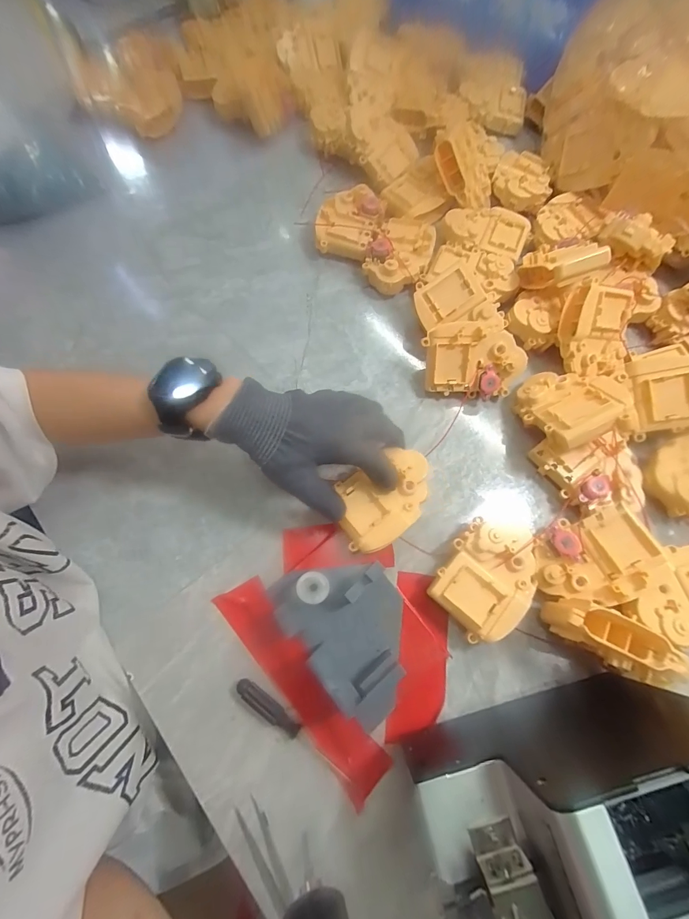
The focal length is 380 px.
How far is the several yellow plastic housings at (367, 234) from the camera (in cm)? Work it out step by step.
Edge pixels: (320, 206), (426, 269)
Actual span ≈ 14.9 cm
Span in the image = √((426 - 320)² + (269 - 206)²) = 123 px
Depth = focal length × actual span / span in the image = 380 × 14.9 / 123 = 46.0 cm
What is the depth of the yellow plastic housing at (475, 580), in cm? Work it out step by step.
Edge pixels: (480, 517), (480, 642)
Actual span ≈ 10.8 cm
Span in the image = 642 - 517 = 125 px
Depth = focal length × actual span / span in the image = 380 × 10.8 / 125 = 32.8 cm
